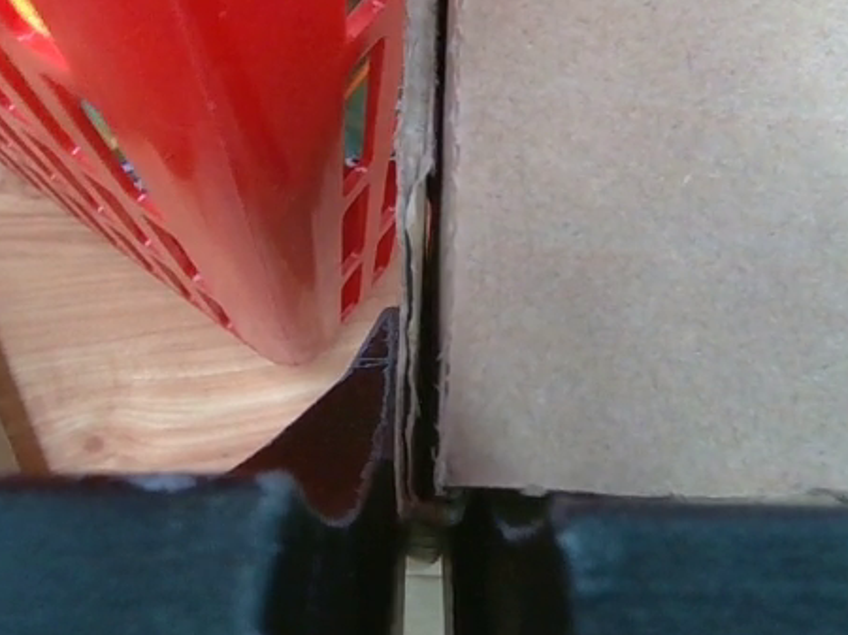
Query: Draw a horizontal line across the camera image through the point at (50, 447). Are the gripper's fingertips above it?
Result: yes
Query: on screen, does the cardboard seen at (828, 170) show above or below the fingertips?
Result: above
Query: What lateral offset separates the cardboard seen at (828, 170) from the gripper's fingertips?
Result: right: 42 mm
